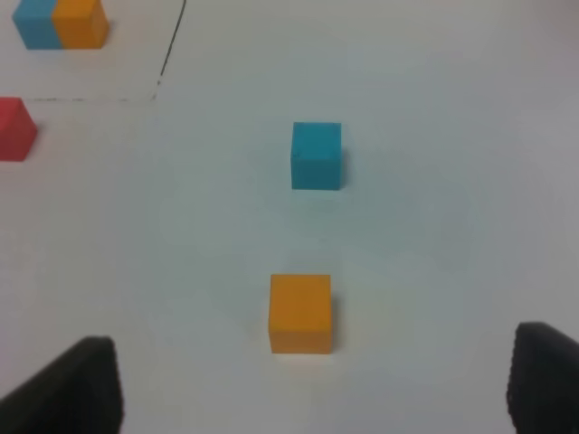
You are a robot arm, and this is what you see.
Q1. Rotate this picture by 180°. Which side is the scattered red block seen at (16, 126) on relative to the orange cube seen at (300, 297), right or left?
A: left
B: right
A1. B

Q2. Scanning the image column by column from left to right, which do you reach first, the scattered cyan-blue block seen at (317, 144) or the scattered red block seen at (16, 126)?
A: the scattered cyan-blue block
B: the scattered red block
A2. B

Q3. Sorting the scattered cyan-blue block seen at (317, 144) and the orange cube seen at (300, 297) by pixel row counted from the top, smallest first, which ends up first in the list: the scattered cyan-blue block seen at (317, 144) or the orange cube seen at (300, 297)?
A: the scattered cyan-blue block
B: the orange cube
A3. A

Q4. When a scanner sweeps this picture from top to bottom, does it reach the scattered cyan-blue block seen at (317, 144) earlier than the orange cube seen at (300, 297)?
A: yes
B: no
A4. A

